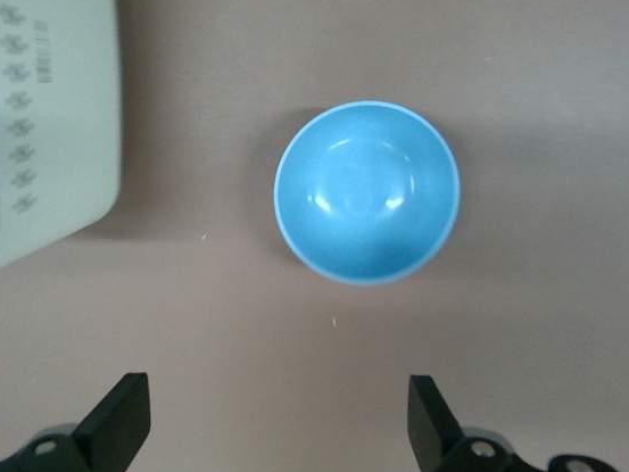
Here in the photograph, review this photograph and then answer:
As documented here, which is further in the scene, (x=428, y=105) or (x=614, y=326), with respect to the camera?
(x=614, y=326)

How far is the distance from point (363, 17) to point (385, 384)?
12.73 inches

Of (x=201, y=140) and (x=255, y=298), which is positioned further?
(x=255, y=298)

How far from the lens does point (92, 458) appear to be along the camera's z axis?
11.4 centimetres

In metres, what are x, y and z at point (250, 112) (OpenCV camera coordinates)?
(-0.052, -0.102, 0.361)

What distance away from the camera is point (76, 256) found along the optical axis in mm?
388

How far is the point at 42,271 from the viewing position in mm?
391

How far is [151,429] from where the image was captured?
0.432m

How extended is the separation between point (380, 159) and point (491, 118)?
0.100 m

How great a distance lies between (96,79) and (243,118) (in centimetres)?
11.5

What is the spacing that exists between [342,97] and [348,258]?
0.432 ft

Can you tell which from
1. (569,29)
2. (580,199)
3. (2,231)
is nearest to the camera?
(2,231)

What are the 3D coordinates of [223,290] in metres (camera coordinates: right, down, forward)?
(-0.082, 0.049, 0.397)

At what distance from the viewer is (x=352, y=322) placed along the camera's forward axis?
1.331 ft

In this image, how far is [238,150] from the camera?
1.208 ft

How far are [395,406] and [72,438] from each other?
0.362 metres

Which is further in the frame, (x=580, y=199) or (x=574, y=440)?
(x=574, y=440)

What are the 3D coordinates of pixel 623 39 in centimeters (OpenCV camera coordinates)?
(24.3, -15.5, 34.8)

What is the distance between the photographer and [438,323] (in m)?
0.406

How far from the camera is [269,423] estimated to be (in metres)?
0.430

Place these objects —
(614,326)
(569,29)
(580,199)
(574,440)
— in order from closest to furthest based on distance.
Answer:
(569,29)
(580,199)
(614,326)
(574,440)

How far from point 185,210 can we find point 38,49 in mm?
174

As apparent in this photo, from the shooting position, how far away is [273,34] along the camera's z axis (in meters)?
0.346
